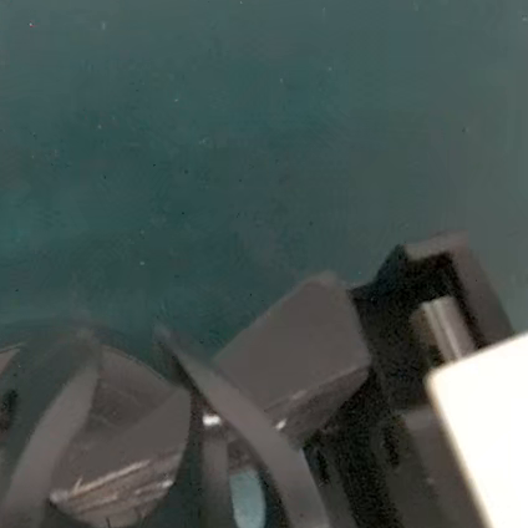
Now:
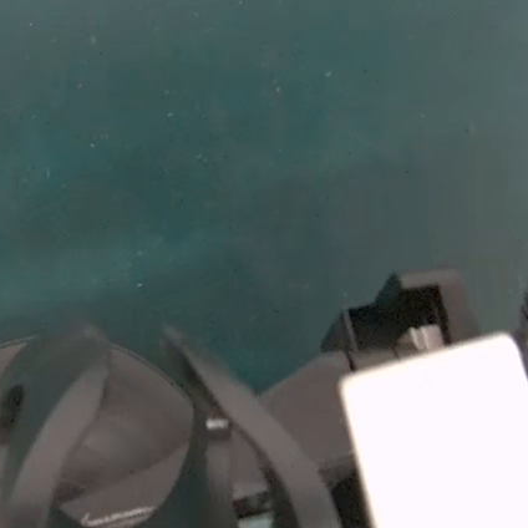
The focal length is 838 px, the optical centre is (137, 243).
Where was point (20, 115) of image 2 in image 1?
[30, 94]
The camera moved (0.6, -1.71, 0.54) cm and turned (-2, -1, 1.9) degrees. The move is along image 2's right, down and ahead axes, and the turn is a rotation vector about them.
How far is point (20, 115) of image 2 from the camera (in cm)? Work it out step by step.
Same point in image 1: (30, 94)
Lens distortion: small, but non-square pixels can throw off triangulation
Depth ≈ 28.6 cm
